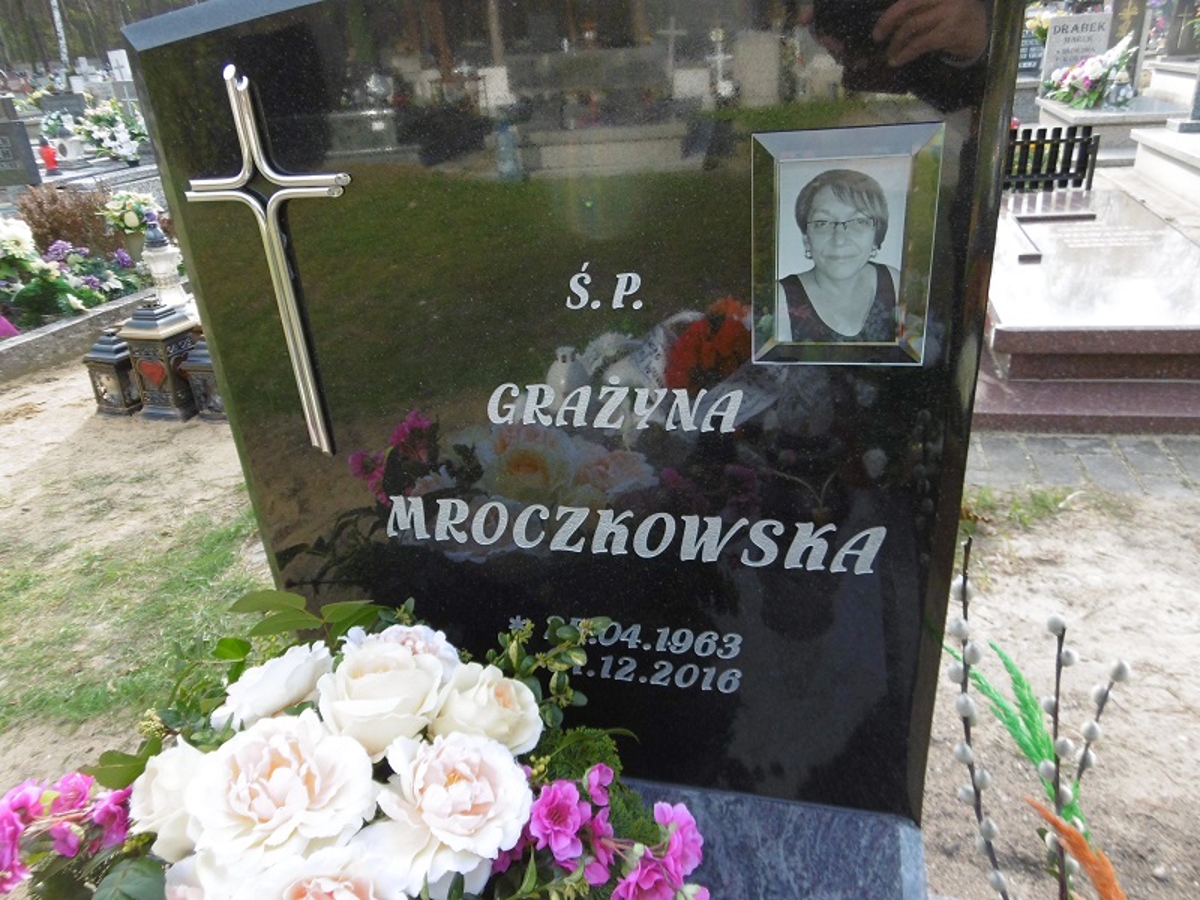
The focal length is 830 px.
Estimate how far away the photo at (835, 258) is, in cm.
52.3
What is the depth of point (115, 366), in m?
2.685
